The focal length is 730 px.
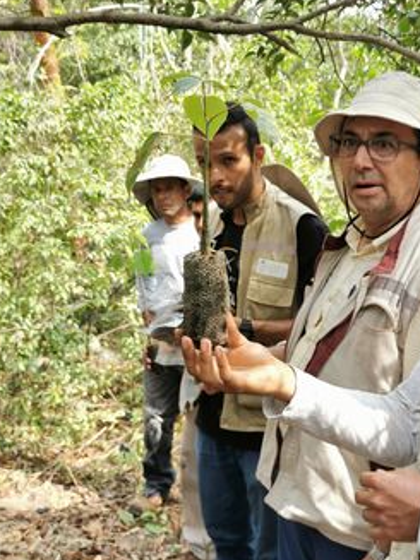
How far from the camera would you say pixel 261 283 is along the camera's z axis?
2.59 m

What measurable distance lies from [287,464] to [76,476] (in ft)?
11.6

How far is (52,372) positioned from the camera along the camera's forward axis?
5.41 metres

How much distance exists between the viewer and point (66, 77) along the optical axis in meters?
13.2

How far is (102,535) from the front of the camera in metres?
4.24

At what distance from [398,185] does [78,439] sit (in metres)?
4.29

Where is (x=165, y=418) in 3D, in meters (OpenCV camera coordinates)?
(-0.28, 0.88, 4.63)

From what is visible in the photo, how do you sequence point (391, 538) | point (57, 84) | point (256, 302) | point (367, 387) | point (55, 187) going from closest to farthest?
point (391, 538) → point (367, 387) → point (256, 302) → point (55, 187) → point (57, 84)

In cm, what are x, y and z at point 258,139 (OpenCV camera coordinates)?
(17, -50, 261)

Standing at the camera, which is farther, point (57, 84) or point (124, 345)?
point (57, 84)

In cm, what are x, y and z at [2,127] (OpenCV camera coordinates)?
(-142, -105, 511)

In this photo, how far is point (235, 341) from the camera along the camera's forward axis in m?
1.77

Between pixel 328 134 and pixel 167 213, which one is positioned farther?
pixel 167 213

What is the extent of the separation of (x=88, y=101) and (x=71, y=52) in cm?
540

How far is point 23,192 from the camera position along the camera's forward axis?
5299mm

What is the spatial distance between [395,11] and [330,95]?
62 centimetres

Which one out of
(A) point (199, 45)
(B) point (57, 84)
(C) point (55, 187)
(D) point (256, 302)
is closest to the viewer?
(D) point (256, 302)

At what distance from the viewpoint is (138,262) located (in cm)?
244

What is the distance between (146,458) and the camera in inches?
186

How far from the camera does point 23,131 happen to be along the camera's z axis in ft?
17.5

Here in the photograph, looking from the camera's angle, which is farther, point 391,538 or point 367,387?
point 367,387

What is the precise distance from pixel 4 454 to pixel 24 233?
1629 millimetres

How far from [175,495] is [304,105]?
13.9ft
